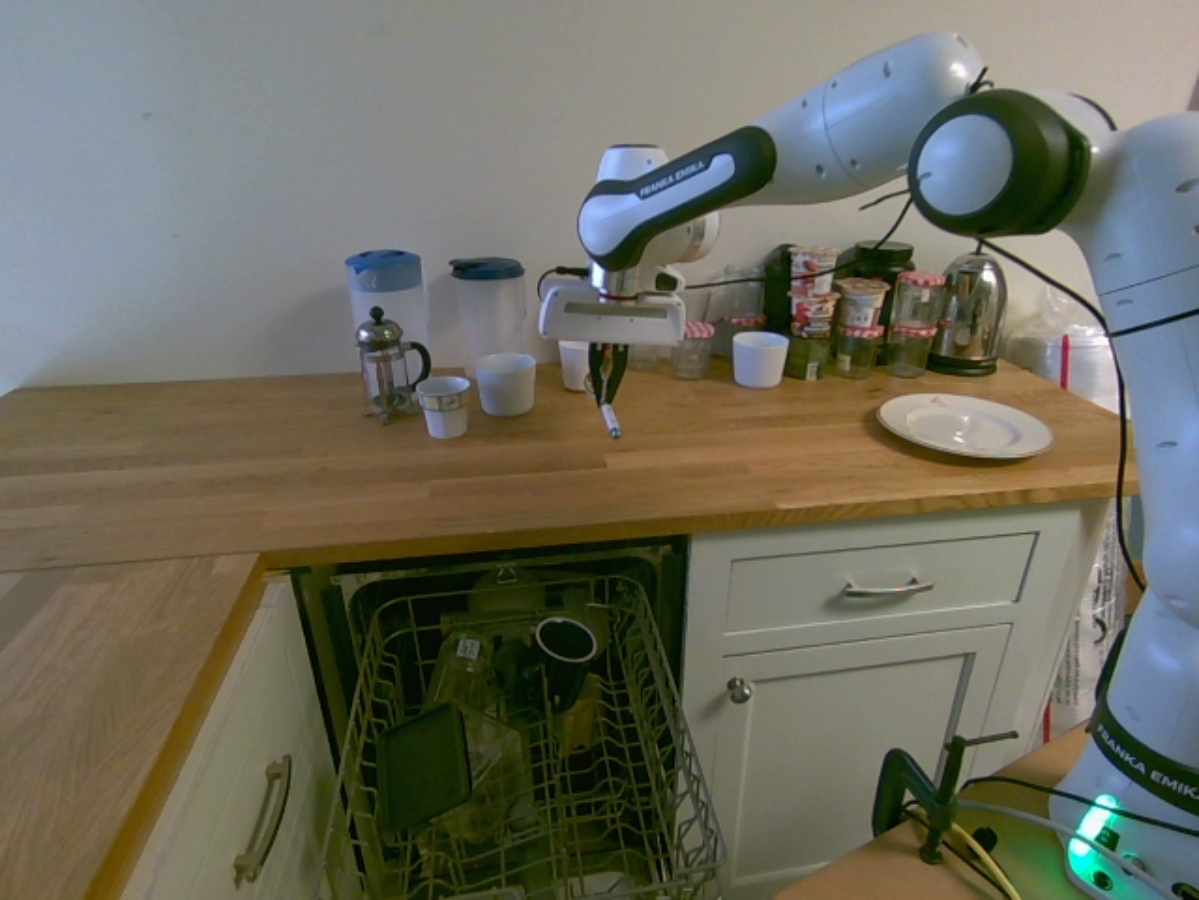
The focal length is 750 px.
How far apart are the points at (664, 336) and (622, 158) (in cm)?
24.1
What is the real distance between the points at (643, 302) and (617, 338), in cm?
6.0
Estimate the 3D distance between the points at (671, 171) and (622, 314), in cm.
27.6
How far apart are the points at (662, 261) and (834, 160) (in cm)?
23.9
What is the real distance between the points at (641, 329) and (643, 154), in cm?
22.5
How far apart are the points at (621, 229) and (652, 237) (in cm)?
3.6
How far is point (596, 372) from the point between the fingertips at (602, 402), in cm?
5.3
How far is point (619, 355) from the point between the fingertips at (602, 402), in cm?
7.8
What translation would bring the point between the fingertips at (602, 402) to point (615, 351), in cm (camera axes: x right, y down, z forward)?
1.8, -6.7, -4.4
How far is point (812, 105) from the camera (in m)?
0.68
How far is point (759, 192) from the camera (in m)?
0.72
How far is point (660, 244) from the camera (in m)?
0.84
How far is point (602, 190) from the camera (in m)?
0.82
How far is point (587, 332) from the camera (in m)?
1.01
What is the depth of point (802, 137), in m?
0.69
